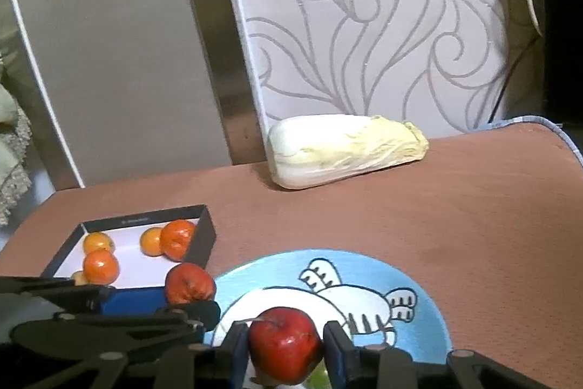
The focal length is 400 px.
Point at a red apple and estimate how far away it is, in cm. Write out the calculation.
Pixel: (287, 349)
Edge pixels: (253, 320), (315, 367)
Apparent size = sqrt((315 - 253)^2 + (367 - 320)^2) = 78 px
Physical size: about 2.7 cm
Distance from the camera = focal length * physical size / apparent size = 400 * 2.7 / 78 = 13.8 cm
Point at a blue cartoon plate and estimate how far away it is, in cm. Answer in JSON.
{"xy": [374, 301], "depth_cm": 30.3}
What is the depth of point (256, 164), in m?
0.565
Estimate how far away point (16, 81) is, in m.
0.519
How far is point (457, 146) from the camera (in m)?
0.507
